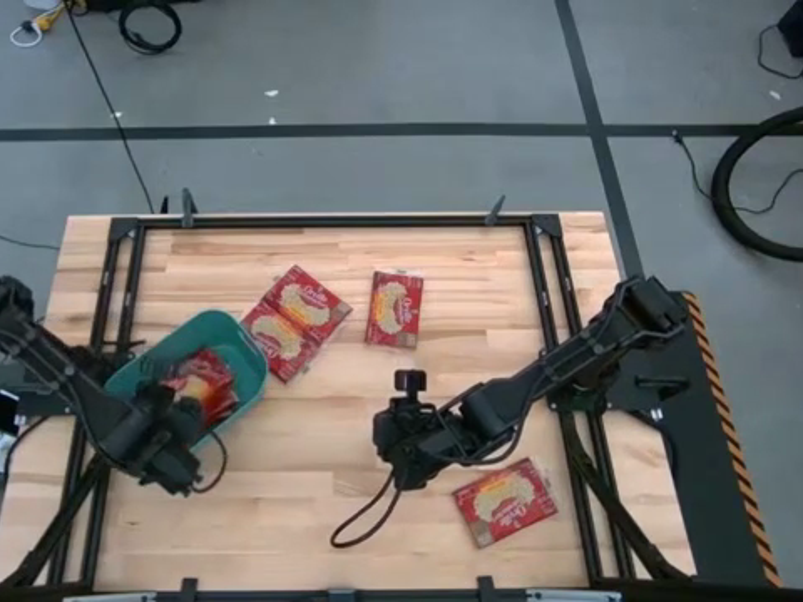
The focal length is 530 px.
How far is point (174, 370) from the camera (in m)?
0.80
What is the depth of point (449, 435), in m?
0.69
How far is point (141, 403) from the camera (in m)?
0.65
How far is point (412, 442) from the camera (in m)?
0.68
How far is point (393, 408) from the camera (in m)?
0.83
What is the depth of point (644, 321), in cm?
67.3
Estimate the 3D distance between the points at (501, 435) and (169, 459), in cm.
42.2
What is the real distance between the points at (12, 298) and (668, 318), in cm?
80.6
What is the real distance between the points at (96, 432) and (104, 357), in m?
0.35
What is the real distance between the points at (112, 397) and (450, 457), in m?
0.43
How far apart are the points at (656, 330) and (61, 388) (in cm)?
72.7
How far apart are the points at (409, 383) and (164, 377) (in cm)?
36.8
